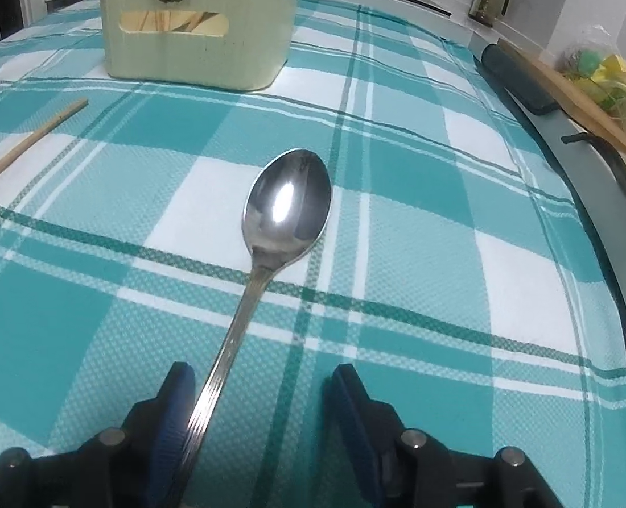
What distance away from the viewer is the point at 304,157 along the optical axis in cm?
17.1

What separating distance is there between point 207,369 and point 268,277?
5.0 cm

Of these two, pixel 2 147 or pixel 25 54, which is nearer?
pixel 2 147

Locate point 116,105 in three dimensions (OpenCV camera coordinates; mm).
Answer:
(-145, -118, 220)

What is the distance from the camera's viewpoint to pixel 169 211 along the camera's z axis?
16.5cm

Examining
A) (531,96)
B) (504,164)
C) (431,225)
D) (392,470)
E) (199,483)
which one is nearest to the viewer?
(392,470)

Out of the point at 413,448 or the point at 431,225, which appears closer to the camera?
the point at 413,448

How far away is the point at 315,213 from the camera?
16.3cm

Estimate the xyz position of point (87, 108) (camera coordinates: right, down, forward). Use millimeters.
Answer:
(-170, -119, 214)

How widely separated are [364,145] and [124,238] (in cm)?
17.1

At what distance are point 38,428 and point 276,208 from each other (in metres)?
0.136

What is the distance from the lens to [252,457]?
4.11 inches

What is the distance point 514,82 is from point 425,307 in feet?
1.459

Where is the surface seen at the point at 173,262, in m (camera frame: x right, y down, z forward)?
(-0.061, 0.004, 0.147)

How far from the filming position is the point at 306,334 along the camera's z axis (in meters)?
0.140

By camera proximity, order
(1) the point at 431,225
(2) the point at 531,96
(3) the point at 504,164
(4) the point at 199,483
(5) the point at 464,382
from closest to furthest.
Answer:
(4) the point at 199,483 < (5) the point at 464,382 < (1) the point at 431,225 < (3) the point at 504,164 < (2) the point at 531,96

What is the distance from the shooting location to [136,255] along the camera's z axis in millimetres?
144

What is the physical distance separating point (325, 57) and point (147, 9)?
0.204 meters

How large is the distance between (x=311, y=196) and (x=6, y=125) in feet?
0.854

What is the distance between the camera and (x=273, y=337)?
13.6cm

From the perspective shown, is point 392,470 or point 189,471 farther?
point 189,471

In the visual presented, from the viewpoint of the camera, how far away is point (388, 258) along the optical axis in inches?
6.88

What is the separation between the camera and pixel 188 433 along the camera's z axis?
0.103m
